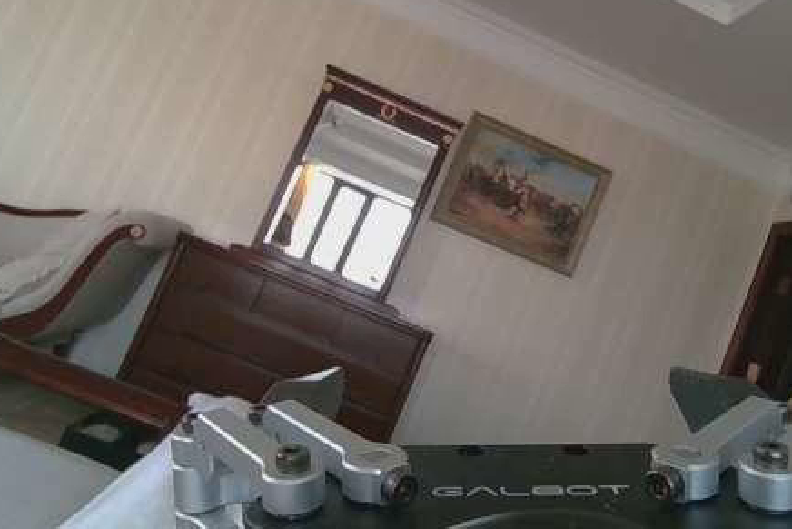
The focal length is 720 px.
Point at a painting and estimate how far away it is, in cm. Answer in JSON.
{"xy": [516, 191], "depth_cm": 375.9}
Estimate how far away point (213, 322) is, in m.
3.029
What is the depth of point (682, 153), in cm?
392.9
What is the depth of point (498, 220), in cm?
373.4
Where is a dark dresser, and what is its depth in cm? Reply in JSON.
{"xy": [235, 322], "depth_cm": 304.5}
